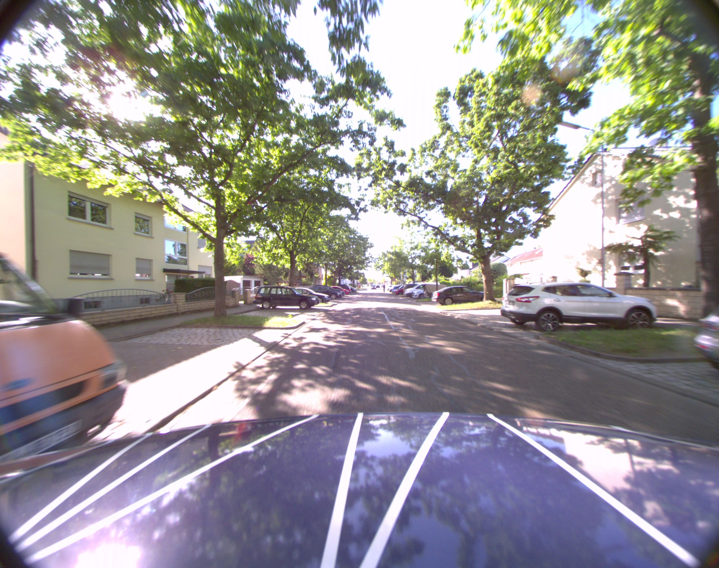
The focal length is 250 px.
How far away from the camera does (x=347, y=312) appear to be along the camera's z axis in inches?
627

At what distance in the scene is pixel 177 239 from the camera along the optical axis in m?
18.9

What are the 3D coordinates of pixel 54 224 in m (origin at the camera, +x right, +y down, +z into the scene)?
(-13.82, -2.80, 11.39)

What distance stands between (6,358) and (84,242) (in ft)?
51.3

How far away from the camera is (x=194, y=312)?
44.1ft

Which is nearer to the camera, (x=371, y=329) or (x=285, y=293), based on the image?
(x=371, y=329)

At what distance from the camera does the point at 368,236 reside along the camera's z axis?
45197 millimetres

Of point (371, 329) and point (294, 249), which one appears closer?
point (371, 329)

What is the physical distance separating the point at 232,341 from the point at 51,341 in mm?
5748

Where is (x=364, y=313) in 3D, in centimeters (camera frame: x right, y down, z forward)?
(22, 156, 1477)

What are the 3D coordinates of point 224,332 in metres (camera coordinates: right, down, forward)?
(-4.97, 1.65, 9.19)

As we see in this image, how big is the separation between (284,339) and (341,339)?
1923mm

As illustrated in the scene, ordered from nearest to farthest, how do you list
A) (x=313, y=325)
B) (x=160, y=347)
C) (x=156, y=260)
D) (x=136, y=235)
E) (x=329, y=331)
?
1. (x=160, y=347)
2. (x=329, y=331)
3. (x=313, y=325)
4. (x=136, y=235)
5. (x=156, y=260)

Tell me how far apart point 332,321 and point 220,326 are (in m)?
4.68

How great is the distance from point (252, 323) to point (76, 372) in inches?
318

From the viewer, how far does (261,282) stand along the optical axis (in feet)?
113

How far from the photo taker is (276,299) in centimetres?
1677

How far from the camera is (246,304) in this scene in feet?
64.2

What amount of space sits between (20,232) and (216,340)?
1052 cm

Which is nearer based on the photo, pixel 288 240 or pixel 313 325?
pixel 313 325

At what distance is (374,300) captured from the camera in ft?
84.3

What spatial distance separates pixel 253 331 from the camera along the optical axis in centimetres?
928

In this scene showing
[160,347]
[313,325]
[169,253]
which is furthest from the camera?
[169,253]
